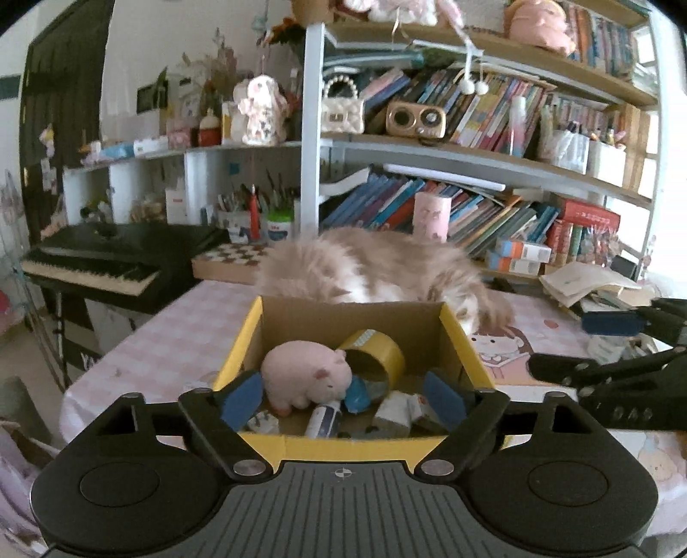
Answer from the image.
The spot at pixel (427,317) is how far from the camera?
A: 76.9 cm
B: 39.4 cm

B

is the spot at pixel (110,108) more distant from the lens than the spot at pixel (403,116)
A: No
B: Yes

B

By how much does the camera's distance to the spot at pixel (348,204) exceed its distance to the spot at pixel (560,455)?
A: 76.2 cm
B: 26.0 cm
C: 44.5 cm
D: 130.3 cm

A

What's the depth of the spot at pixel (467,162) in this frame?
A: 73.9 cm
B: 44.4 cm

A

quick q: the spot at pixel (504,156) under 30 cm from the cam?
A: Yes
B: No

B

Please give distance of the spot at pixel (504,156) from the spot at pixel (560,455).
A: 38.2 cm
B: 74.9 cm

B

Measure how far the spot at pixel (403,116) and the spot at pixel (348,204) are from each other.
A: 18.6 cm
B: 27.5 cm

B

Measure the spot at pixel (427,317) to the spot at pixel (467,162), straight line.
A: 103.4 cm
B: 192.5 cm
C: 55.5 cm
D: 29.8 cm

C

